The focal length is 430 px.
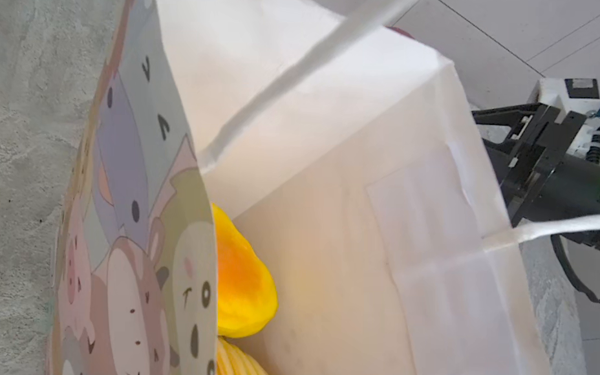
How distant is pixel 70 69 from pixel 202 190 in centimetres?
35.0

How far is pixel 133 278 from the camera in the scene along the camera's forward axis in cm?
11.5

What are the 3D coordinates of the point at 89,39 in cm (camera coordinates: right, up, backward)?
(-19.7, 12.9, -39.5)

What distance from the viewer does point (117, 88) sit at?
130 millimetres

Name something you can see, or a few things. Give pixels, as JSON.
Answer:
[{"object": "paper bag", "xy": [336, 327]}]

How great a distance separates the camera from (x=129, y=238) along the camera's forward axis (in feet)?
0.388

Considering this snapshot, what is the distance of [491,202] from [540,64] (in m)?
0.694

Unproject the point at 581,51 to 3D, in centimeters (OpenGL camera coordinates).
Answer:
(38.7, 17.1, -77.2)

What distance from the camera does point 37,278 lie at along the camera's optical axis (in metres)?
0.290

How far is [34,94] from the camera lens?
0.342m

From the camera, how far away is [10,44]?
344 mm

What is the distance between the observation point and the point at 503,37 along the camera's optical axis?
0.752 metres

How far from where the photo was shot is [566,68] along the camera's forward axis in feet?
2.606

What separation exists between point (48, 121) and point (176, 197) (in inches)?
12.10
